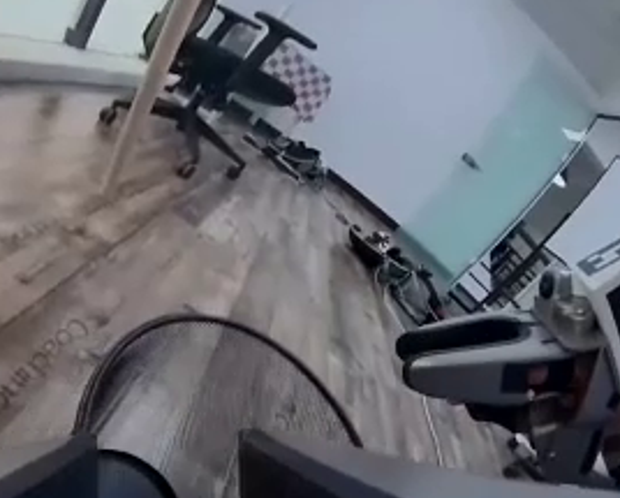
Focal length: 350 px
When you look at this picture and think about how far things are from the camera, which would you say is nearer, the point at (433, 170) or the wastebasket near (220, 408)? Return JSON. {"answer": "wastebasket near (220, 408)"}
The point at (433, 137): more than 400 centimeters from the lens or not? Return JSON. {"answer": false}
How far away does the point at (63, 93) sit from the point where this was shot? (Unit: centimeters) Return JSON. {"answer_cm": 106.2}
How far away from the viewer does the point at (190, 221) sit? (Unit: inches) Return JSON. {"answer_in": 37.9}
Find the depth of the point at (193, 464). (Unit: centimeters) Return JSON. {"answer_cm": 41.9}
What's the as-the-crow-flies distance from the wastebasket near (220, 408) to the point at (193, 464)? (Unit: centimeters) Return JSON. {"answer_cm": 12.2}
